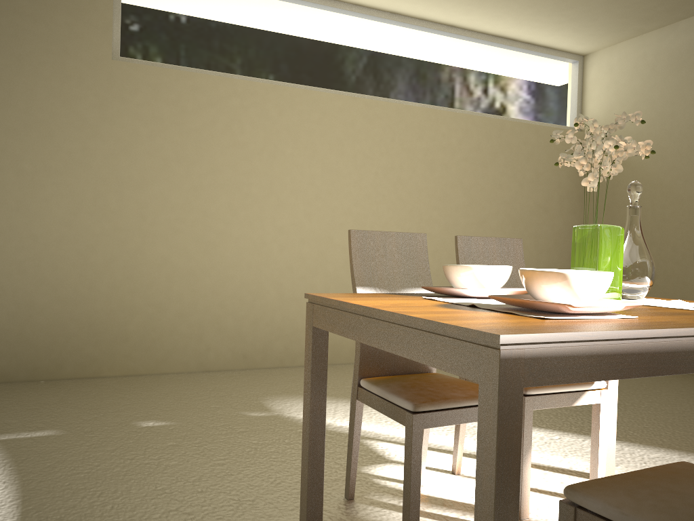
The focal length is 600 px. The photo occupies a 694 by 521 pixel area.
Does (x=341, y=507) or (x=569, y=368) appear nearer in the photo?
(x=569, y=368)

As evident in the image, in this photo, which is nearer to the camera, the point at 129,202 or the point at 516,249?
the point at 516,249

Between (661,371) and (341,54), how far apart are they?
426cm

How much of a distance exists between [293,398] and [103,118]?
2.31 meters

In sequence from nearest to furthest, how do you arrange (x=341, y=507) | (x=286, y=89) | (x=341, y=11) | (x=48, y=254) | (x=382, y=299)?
(x=382, y=299)
(x=341, y=507)
(x=48, y=254)
(x=286, y=89)
(x=341, y=11)

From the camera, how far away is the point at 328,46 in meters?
4.95

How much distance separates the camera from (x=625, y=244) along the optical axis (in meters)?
2.15

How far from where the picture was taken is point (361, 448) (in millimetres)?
2863

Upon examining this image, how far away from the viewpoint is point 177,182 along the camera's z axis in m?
4.36

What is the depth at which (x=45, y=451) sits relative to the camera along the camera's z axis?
2.68m

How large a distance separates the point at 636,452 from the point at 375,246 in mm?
1751

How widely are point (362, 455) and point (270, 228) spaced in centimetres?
232

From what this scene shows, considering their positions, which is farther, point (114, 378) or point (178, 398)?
point (114, 378)

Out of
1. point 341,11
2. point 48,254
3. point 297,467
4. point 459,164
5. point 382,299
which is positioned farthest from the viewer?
point 459,164

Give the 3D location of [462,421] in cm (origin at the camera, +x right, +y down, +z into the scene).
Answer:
(37, 52, 194)

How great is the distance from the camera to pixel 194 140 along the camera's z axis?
14.4 feet

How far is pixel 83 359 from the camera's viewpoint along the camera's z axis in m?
4.13

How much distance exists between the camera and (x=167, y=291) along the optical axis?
171 inches

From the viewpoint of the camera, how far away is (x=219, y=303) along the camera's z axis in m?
4.52

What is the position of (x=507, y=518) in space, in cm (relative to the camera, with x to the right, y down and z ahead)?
(30, 48, 112)

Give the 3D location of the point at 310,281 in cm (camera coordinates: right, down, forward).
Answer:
(-30, 17, 482)

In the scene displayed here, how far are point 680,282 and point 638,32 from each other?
2280 mm

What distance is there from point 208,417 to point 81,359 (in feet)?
4.46
